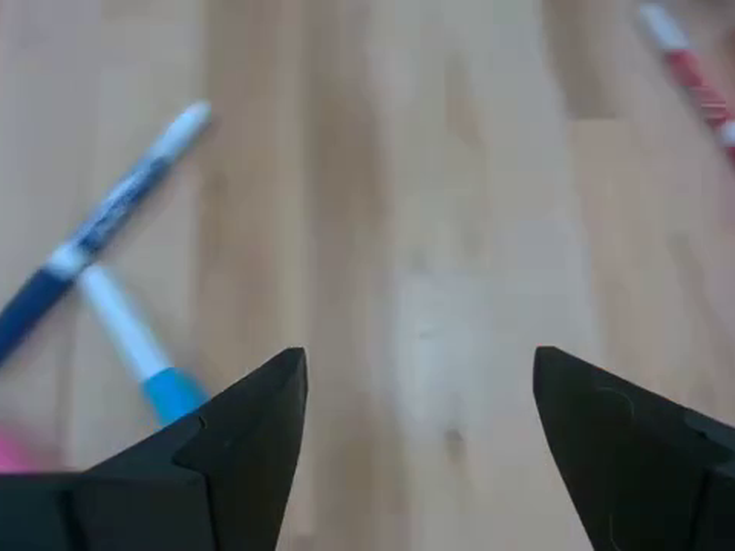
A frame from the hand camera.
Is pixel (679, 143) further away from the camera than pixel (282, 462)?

yes

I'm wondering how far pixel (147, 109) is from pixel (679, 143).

26.0 centimetres

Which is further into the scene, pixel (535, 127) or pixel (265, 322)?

pixel (535, 127)

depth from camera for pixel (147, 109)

21.8 centimetres

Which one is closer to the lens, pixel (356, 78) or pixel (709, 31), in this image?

pixel (356, 78)

